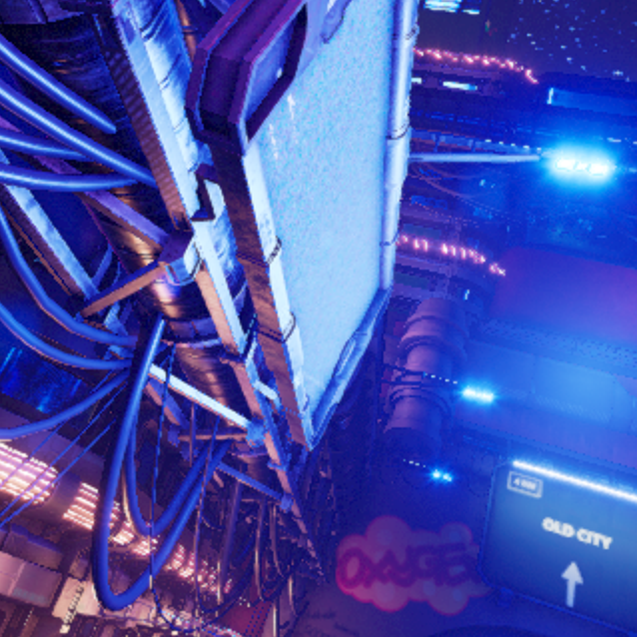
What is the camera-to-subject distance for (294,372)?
6956mm

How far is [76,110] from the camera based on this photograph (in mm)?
4230

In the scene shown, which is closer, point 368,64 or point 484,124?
point 368,64

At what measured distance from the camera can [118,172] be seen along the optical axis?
15.5 feet

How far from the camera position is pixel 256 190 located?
428cm

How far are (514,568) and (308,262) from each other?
91.1 feet

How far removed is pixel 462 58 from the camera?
58.6 m

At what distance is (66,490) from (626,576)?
1030 inches

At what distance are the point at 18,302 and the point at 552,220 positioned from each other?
153 ft

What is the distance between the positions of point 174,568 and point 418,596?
1444 centimetres

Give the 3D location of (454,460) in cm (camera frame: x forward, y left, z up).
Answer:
(3278, -643, -671)

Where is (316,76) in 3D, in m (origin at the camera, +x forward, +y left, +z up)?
(4.81, 0.03, 1.89)

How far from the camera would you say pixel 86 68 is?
419 centimetres

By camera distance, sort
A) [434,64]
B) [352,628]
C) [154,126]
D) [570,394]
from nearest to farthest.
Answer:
[154,126]
[352,628]
[570,394]
[434,64]

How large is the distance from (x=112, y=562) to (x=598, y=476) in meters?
26.7

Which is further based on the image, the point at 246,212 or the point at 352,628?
the point at 352,628

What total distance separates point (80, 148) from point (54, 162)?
0.75 m

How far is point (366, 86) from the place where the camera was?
6.00 m

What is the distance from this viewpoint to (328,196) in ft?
20.6

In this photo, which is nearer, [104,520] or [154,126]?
[154,126]

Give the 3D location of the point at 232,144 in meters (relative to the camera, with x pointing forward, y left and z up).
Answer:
(3.81, 0.54, 1.08)

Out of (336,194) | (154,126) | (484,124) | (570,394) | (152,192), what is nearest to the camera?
(154,126)

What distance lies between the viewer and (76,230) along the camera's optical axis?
7657 mm
